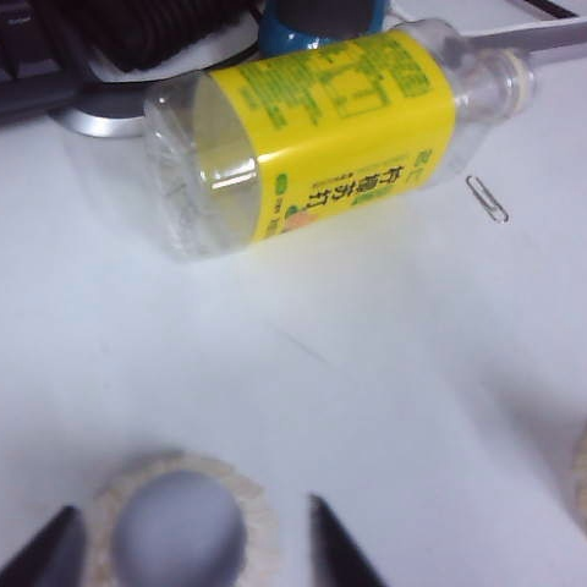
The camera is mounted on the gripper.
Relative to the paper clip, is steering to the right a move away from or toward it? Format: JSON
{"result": "toward"}
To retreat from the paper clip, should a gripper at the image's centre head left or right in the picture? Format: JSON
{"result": "left"}
